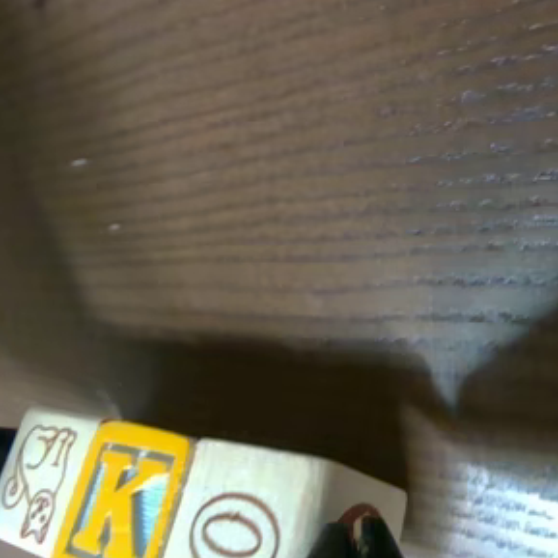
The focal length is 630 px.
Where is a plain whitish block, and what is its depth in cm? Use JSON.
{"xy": [49, 448], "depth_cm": 13.5}
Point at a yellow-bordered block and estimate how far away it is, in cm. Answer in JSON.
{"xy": [132, 477], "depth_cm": 11.9}
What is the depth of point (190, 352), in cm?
14.7
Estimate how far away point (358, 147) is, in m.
0.104
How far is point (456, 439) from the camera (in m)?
0.109
